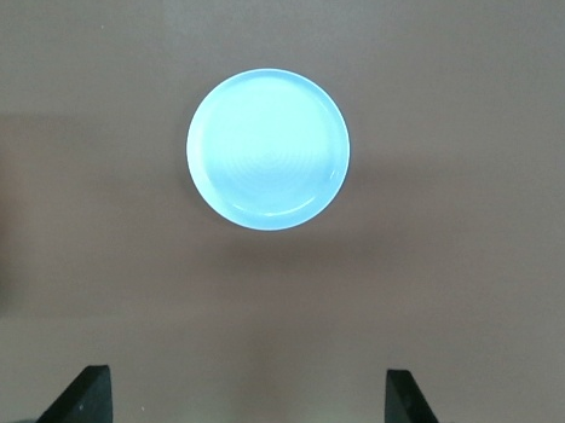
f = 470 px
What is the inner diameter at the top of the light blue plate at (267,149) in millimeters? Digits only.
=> 172
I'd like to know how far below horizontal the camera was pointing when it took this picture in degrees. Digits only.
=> 73
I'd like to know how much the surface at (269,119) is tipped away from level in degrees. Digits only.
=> 2
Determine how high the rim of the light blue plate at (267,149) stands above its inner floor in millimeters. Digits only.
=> 11
